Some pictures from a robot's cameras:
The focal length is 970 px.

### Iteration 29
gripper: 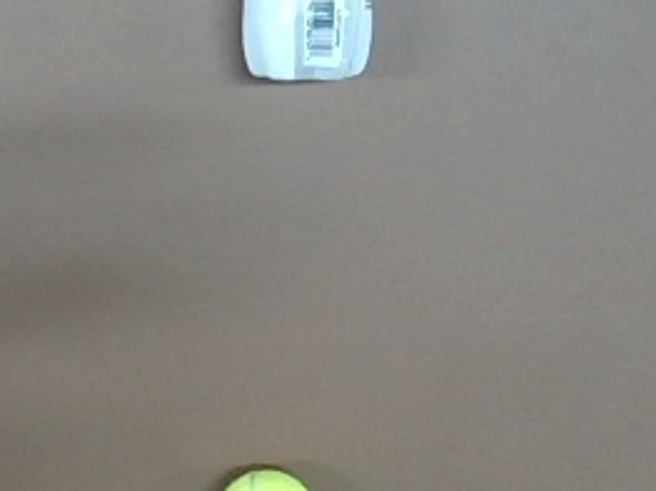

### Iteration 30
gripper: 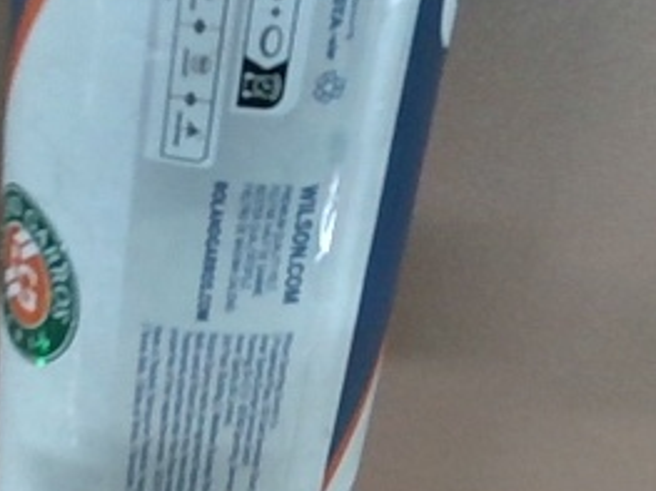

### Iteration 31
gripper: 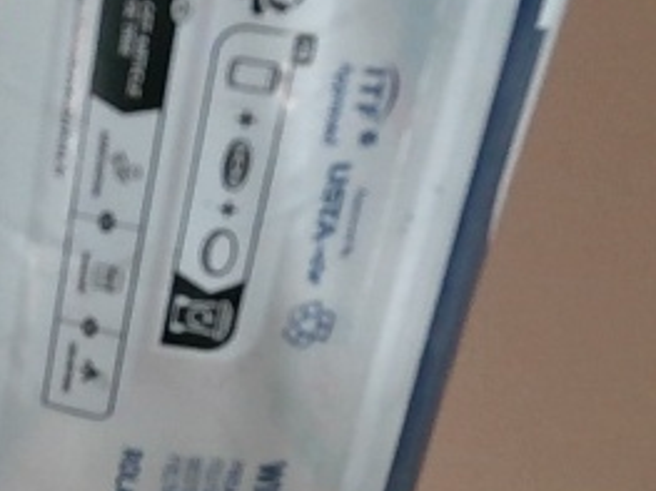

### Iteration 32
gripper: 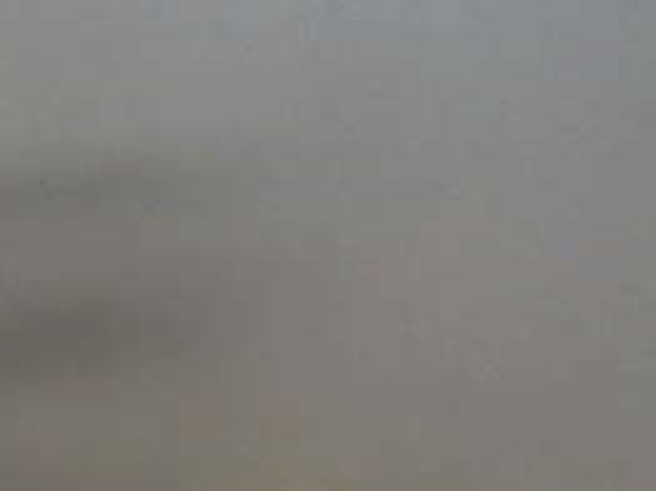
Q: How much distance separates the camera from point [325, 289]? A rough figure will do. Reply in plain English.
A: The camera is 661 mm from point [325, 289].
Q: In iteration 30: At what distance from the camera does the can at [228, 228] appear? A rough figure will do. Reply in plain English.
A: It's 143 mm away.
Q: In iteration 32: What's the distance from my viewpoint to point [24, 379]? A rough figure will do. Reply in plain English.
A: Approximately 650 mm.
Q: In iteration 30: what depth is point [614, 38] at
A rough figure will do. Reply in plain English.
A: It's about 203 mm away.
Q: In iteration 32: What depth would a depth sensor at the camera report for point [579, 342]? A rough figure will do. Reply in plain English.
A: Approximately 693 mm.
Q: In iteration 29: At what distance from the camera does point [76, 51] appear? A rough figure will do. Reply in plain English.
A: The depth is 589 mm.
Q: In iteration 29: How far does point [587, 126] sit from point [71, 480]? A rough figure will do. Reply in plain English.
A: 424 mm or so.
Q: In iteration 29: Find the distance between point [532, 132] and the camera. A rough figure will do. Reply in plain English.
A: 641 mm from the camera.
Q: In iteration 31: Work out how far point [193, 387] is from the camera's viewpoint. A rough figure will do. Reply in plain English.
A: The camera is 94 mm from point [193, 387].
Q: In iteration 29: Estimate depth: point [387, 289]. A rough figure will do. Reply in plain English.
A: It's 661 mm away.
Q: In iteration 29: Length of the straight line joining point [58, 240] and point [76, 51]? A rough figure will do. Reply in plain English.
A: Estimated: 126 mm.
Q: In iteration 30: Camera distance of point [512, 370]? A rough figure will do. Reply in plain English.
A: The depth is 236 mm.
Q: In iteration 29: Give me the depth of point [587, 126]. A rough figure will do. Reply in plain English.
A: It's roughly 644 mm from the lens.
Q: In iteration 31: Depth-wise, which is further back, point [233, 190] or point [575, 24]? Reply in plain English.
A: It would be point [575, 24].
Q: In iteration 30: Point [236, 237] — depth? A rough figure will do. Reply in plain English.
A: Roughly 144 mm from the viewpoint.
